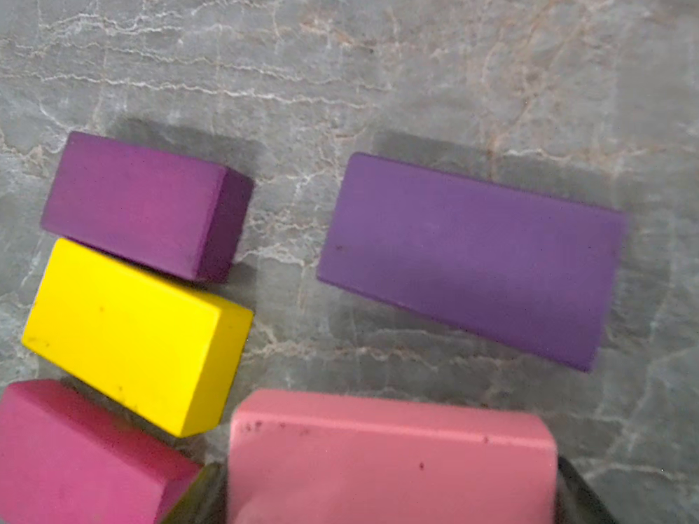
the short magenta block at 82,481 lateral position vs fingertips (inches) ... left by 3.0
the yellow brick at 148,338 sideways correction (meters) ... left by 0.060
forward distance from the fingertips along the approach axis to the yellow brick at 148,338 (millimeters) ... 30
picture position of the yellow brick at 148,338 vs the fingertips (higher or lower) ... higher
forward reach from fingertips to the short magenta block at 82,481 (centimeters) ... 1.4
